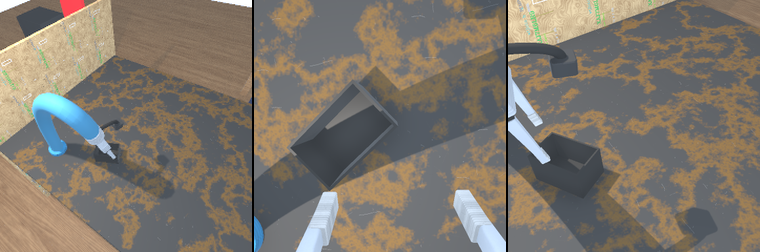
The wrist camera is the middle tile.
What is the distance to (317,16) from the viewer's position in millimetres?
265

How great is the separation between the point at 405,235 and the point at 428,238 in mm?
37

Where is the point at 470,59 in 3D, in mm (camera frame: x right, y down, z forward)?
(129, -94, 254)

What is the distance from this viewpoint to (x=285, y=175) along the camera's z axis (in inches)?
11.58

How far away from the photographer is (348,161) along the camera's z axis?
280 mm

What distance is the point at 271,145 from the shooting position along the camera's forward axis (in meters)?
0.291

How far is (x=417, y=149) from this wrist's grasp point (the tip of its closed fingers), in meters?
0.165

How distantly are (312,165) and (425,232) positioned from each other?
0.204 m

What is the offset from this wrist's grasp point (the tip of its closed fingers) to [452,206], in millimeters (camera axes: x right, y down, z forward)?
(101, 79, 163)

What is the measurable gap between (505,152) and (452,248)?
0.566 feet

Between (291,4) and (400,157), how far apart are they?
278mm

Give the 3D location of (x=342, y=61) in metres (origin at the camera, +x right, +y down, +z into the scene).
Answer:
(-0.056, -0.096, 0.269)

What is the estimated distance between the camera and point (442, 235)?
284 mm

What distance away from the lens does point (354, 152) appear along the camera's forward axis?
0.913ft

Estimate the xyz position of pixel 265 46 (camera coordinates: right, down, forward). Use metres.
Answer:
(-0.173, -0.120, 0.276)

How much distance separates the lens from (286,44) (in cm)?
27.3

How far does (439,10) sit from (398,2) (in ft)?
0.194

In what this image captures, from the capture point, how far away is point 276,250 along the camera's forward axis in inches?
12.17

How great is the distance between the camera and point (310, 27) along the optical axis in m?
0.268

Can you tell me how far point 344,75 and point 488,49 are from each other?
20.9 cm
